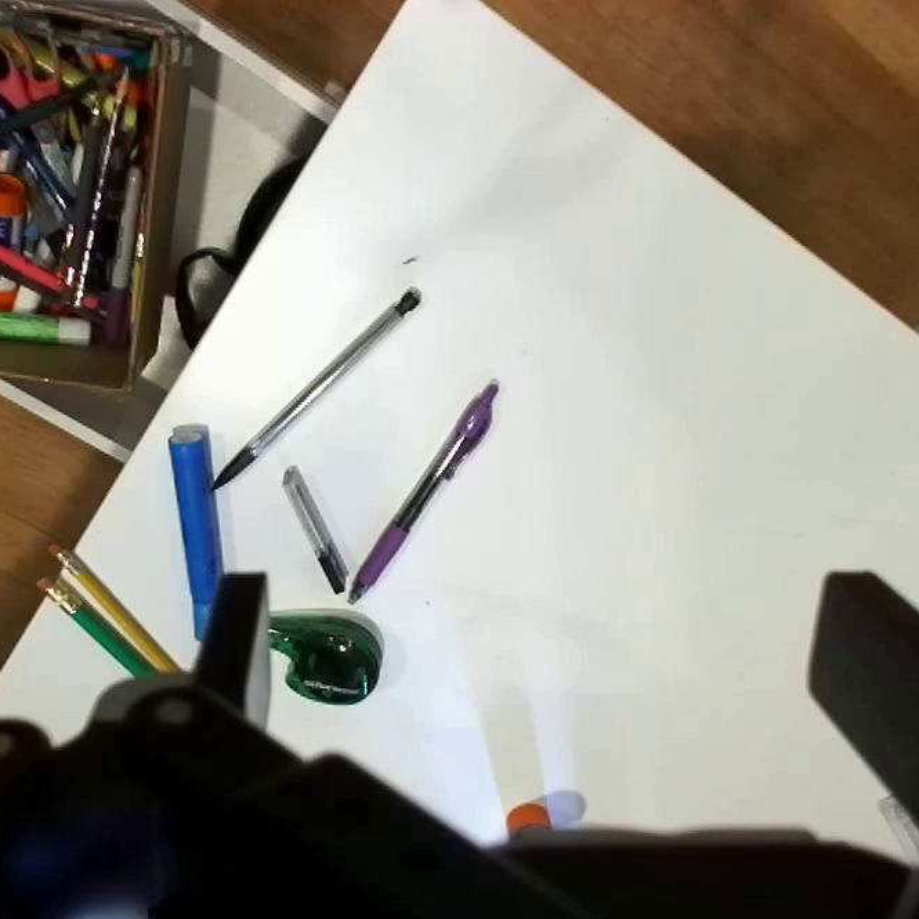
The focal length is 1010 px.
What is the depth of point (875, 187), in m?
1.178
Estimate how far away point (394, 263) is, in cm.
47.6
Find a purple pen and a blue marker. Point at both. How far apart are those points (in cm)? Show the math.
Purple pen: at (477, 416), depth ≈ 50.1 cm
Blue marker: at (188, 444), depth ≈ 49.9 cm
Difference in the image plane ≈ 14.3 cm
Depth difference = 50.1 − 49.9 = 0.2 cm
Straight-line distance = √(difference in the image plane² + depth difference²) = √(14.3² + 0.2²) = 14.3 cm
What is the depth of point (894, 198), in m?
1.184
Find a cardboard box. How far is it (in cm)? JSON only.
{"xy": [53, 364], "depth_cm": 72.8}
